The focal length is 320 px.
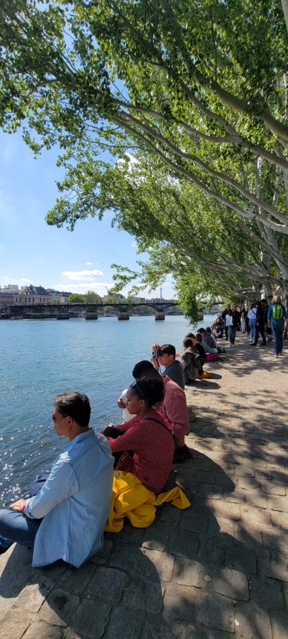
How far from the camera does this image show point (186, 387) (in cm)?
804

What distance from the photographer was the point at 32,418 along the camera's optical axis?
932cm

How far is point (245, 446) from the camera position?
4.51 meters

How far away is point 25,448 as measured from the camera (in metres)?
7.13

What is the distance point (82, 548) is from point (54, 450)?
4.97 meters

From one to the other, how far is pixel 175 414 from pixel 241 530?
1.45 m

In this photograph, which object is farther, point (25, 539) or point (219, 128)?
point (219, 128)

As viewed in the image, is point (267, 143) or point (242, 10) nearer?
point (242, 10)

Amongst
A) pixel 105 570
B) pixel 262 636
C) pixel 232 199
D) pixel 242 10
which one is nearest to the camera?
pixel 262 636

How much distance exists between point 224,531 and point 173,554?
0.53m

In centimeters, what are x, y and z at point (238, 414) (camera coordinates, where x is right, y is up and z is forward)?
(176, -178, 592)

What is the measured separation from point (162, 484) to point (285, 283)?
1395 cm

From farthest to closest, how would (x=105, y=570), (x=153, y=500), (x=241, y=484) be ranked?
(x=241, y=484) → (x=153, y=500) → (x=105, y=570)

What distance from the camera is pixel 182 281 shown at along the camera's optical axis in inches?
1073

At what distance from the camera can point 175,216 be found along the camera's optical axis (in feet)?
56.4

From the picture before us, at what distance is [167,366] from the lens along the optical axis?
5.08 m

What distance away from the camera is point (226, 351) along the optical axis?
14163 mm

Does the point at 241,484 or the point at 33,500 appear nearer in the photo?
the point at 33,500

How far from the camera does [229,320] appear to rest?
16.0m

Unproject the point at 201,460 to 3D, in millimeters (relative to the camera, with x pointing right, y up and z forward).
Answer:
(743, -1811, 4073)

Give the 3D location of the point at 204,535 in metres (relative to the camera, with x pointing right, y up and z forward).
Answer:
(0.51, -1.83, 2.69)

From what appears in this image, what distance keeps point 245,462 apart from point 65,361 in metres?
17.5

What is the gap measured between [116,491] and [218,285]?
97.6 ft
